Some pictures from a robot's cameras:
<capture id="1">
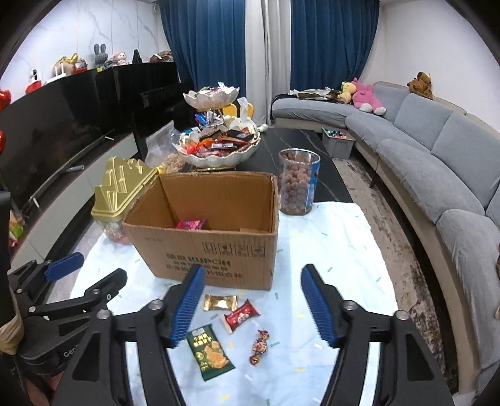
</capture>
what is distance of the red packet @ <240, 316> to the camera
Maybe 27.7 centimeters.
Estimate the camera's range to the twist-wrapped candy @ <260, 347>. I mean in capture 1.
Roughly 23.6 centimeters from the viewpoint.
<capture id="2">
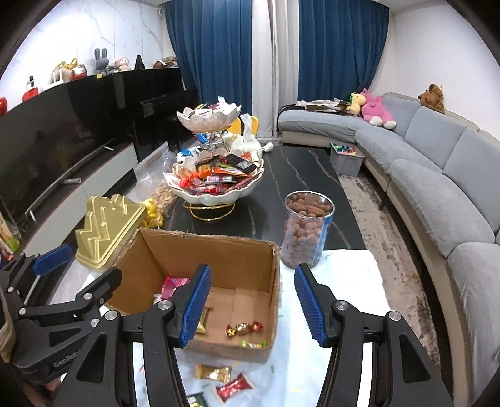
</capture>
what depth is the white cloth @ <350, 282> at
I'd say 36.1 centimeters.
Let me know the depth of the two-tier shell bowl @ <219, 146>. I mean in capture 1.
Roughly 54.1 centimeters.
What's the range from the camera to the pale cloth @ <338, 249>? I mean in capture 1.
The pale cloth @ <338, 249> sits about 38.5 centimeters away.
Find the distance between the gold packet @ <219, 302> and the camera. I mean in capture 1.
Approximately 30.5 centimeters.
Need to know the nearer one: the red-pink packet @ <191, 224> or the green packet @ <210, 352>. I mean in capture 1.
The green packet is nearer the lens.
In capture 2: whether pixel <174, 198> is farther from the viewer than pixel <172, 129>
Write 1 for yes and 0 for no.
0
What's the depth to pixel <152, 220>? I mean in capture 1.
I'd estimate 33.8 centimeters.
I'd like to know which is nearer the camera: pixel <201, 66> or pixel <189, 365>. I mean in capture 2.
Pixel <189, 365>, by the look of it.
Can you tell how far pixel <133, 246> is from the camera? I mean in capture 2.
I'd estimate 27.3 centimeters.
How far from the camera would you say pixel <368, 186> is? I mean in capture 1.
Somewhere near 128.7 centimeters.
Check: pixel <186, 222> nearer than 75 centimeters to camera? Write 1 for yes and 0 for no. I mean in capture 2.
1
